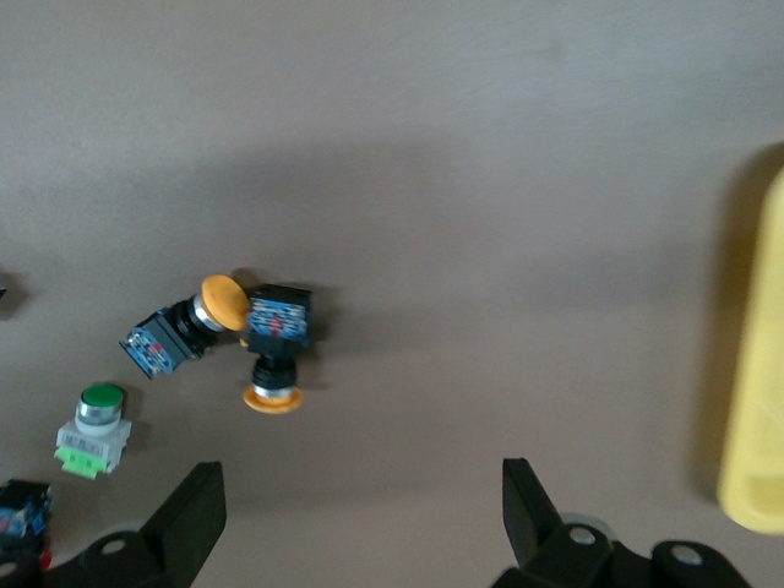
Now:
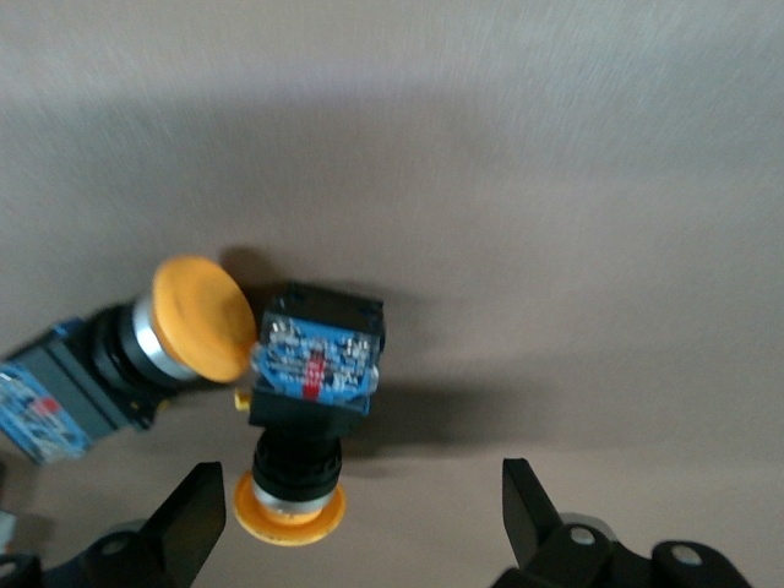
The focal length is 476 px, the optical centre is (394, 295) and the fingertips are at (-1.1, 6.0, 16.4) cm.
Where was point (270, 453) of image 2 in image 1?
[259, 366]
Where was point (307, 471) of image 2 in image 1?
[278, 374]
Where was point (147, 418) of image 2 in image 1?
[200, 352]
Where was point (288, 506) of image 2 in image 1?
[269, 392]
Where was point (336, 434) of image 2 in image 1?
[289, 354]
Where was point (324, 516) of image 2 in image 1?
[289, 399]
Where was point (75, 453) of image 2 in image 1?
[168, 372]
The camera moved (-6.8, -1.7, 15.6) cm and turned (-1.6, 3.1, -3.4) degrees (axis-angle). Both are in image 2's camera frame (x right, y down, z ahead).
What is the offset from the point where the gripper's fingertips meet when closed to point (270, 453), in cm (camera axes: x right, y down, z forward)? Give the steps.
Match in image 1: (259, 366)
Lens distortion: small
Without the rotation = (259, 366) rotated by (1.6, -3.1, 3.4) degrees = (228, 345)
Disparity in y = 345 - 453 = -108 px
Pixels from centre = 345 - 295 = 50 px
Depth = (focal length × move down - pixels from centre × move ahead) / disparity = (476 × (-1.7) - 50 × 15.6) / (-108) = (-809.2 - 780) / (-108) = -1589.2 / (-108) = 14.7 cm
Right of the camera = (x - centre x) × depth / focal length = (270 - 394) × 14.7 / 476 = -3.8 cm
Down from the camera = (y - centre y) × depth / focal length = (453 - 295) × 14.7 / 476 = 4.9 cm
Offset = (right, down, depth) - fingertips = (-3.8, 4.9, 14.7) - (-1.1, 6.0, 16.4) = (-2.7, -1.1, -1.7) cm
Would closing now pinch that exact spot? maybe
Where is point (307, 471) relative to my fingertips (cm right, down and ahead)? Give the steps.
Match in image 1: (278, 374)
Lens distortion: small
Without the rotation = (278, 374) rotated by (1.6, -3.1, 3.4) degrees = (247, 354)
Disparity in y = 354 - 471 = -117 px
Pixels from centre = 354 - 295 = 59 px
Depth = (focal length × move down - pixels from centre × move ahead) / disparity = (476 × (-1.7) - 59 × 15.6) / (-117) = (-809.2 - 920.4) / (-117) = -1729.6 / (-117) = 14.8 cm
Right of the camera = (x - centre x) × depth / focal length = (307 - 394) × 14.8 / 476 = -2.7 cm
Down from the camera = (y - centre y) × depth / focal length = (471 - 295) × 14.8 / 476 = 5.5 cm
Offset = (right, down, depth) - fingertips = (-2.7, 5.5, 14.8) - (-1.1, 6.0, 16.4) = (-1.6, -0.5, -1.6) cm
Would closing now pinch that exact spot? yes
